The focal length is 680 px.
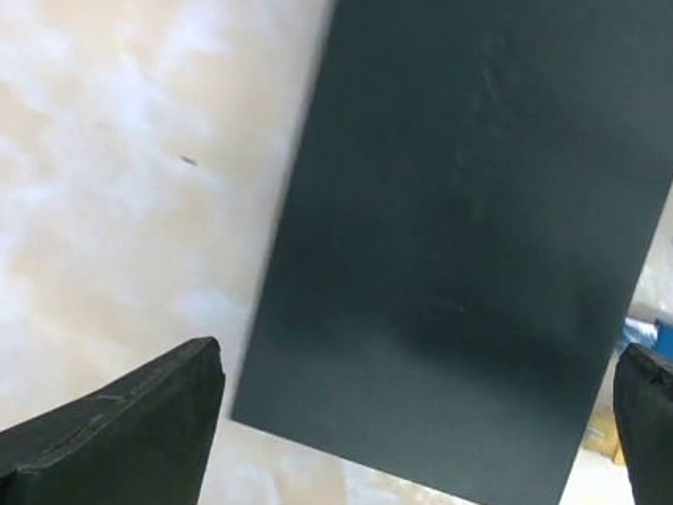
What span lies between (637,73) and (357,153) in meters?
0.075

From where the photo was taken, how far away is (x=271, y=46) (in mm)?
213

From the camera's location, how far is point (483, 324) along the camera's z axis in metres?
0.181

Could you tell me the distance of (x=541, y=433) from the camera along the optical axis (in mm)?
180

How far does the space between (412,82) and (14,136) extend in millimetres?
140

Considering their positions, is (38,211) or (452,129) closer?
(452,129)

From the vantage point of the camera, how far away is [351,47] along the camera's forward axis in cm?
18.2

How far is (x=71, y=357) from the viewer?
24.4cm

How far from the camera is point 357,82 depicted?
182mm

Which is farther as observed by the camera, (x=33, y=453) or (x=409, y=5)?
(x=409, y=5)

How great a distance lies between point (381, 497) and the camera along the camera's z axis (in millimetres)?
222

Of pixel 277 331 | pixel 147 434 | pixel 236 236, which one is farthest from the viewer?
pixel 236 236

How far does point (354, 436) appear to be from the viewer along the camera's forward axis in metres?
0.194

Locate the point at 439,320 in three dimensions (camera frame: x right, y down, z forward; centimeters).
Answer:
(2.9, 1.9, 18.4)

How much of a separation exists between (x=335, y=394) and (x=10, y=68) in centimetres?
15.2

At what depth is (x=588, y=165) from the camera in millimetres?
170

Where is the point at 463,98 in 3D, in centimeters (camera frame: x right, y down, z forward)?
(3.3, -4.0, 17.6)

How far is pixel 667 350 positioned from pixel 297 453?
0.400ft

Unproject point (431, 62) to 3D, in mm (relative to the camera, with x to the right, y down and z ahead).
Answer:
(25, -50, 177)

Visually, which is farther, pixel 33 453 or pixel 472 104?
pixel 472 104

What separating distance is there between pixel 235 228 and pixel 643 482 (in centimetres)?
14.5

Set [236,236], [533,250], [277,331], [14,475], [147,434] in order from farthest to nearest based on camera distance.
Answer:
[236,236] → [277,331] → [533,250] → [147,434] → [14,475]

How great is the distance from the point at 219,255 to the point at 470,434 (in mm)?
99
